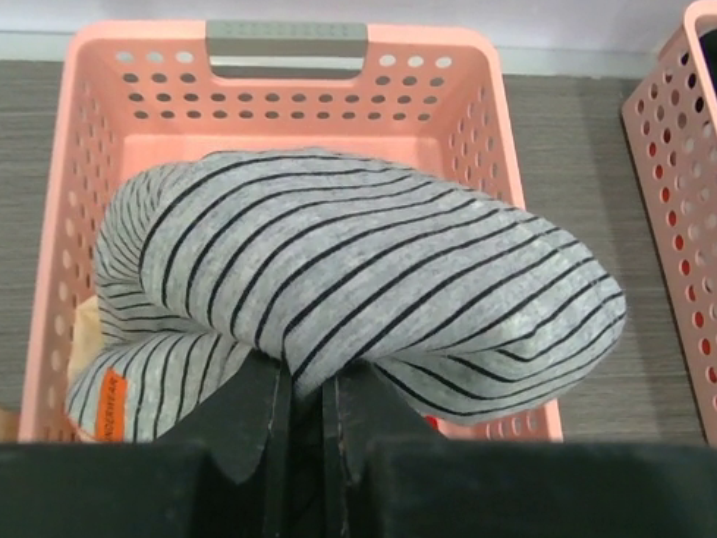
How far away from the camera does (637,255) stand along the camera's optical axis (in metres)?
0.386

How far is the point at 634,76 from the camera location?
0.446 m

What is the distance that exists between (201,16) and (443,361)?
349 millimetres

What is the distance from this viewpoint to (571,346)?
4.97 inches

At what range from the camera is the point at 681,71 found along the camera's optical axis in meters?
0.351

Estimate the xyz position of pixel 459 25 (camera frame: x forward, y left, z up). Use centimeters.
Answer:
(42.2, -6.7, 16.1)

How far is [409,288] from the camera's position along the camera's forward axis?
4.40 inches

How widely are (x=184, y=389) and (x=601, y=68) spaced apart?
413mm

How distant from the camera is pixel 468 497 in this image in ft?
0.108

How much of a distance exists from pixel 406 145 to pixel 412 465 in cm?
36.4

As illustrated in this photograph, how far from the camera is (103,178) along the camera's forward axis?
0.323 metres

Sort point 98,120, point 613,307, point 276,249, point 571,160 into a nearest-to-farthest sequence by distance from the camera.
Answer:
point 276,249 → point 613,307 → point 98,120 → point 571,160

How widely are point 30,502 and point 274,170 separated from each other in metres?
0.093

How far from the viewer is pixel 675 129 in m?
0.360

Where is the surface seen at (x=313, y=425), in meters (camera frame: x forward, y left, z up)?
(0.103, 0.007, -0.025)

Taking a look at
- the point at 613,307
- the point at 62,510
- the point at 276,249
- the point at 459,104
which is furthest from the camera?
the point at 459,104

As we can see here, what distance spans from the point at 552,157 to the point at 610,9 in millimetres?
108

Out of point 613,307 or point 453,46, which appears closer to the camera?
point 613,307

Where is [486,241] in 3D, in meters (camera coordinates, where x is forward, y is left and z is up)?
(0.124, -0.024, 0.005)

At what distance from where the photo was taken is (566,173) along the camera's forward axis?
0.400m

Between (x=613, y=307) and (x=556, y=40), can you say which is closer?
(x=613, y=307)

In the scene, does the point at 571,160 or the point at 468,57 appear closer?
the point at 468,57

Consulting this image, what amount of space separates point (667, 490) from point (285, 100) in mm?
335
